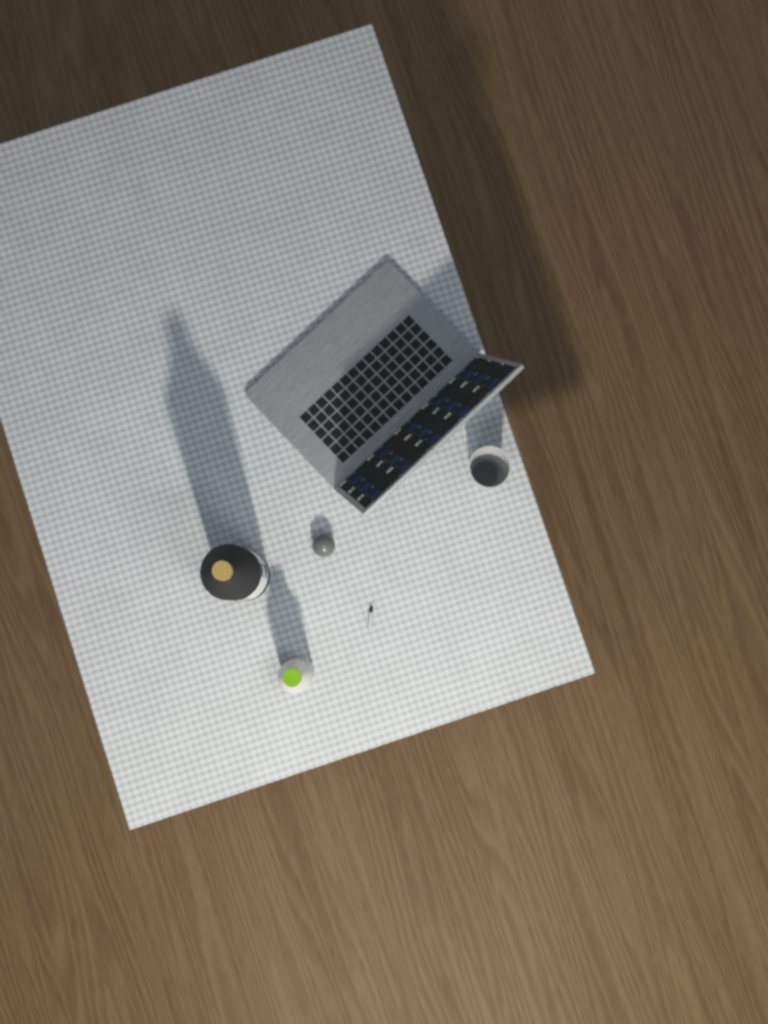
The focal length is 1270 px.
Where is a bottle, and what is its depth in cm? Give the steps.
Location: (234, 573)
Edges: (235, 545), (235, 600)
Size in the image = 600 - 545 = 55 px
Real size ~ 8.5 cm
Depth = focal length * real size / size in the image = 1270 * 8.5 / 55 = 196.3 cm
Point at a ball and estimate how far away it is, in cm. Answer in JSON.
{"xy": [323, 545], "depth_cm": 217.3}
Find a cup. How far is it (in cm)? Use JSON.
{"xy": [489, 467], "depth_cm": 221.9}
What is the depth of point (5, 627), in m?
2.87
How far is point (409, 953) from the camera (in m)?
2.82
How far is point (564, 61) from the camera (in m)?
2.97
